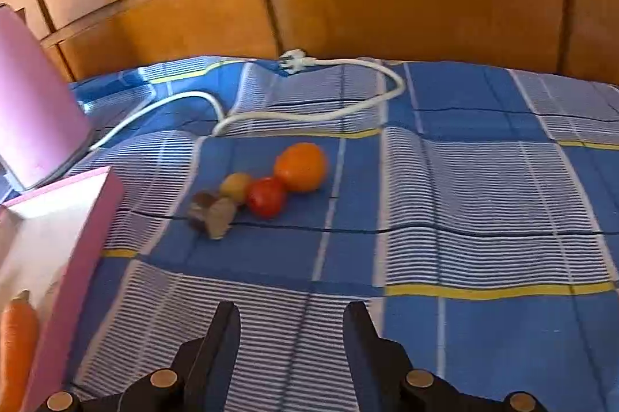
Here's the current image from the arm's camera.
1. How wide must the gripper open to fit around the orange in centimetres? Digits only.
3.8
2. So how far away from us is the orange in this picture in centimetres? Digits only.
26.0
